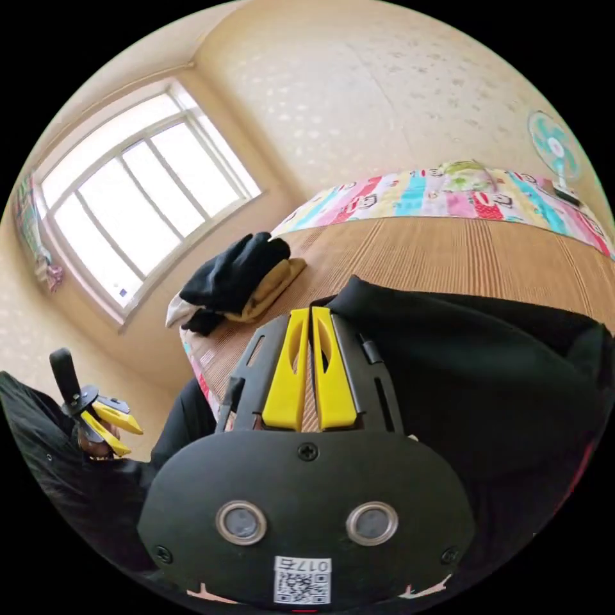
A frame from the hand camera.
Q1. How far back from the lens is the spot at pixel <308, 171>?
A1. Around 119.6 cm.

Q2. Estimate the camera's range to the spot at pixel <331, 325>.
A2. Around 10.4 cm.

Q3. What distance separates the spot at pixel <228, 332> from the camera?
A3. Around 55.0 cm.

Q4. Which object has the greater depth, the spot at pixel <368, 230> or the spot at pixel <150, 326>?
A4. The spot at pixel <150, 326>.

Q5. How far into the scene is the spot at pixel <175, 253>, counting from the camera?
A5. Around 110.8 cm.

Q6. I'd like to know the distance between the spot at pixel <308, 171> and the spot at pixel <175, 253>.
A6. Around 125.0 cm.

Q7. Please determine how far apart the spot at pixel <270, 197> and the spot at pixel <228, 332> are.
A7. Around 140.1 cm.

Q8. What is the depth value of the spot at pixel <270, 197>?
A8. Around 139.5 cm.

